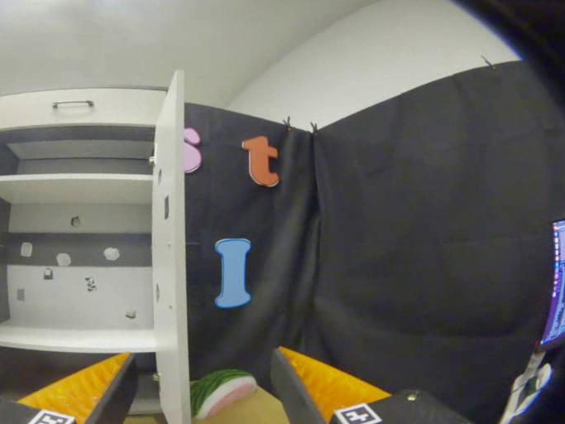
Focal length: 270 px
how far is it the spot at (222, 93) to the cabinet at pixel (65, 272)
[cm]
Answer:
249.1 cm
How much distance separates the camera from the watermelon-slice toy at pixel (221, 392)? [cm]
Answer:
61.9 cm
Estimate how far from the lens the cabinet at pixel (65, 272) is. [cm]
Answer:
58.9 cm
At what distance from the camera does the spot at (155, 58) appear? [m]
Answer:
1.732 m
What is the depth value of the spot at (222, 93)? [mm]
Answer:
2479 mm
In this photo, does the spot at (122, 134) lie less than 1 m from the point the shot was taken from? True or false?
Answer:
true
